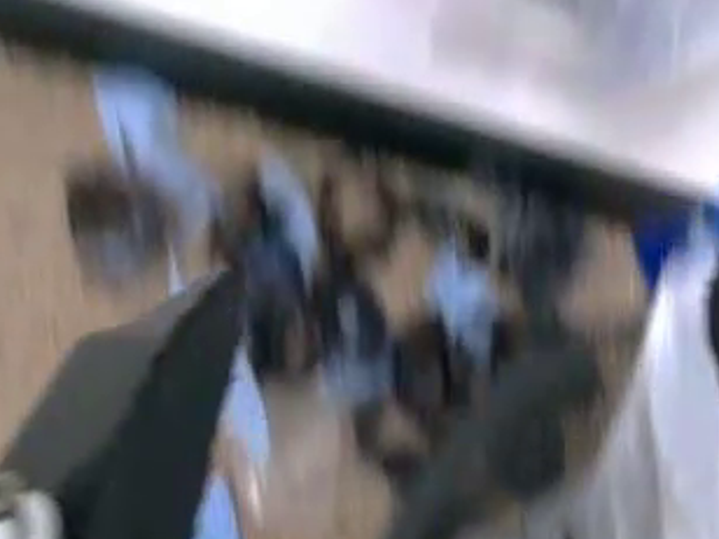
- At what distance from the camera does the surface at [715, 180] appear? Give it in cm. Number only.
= 54.1
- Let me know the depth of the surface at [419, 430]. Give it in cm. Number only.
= 47.4
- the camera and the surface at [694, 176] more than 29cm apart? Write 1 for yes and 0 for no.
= 1
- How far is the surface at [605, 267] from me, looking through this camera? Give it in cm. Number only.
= 56.2
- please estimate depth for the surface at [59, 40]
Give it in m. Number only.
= 0.467
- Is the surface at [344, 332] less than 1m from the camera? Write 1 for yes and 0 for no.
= 1
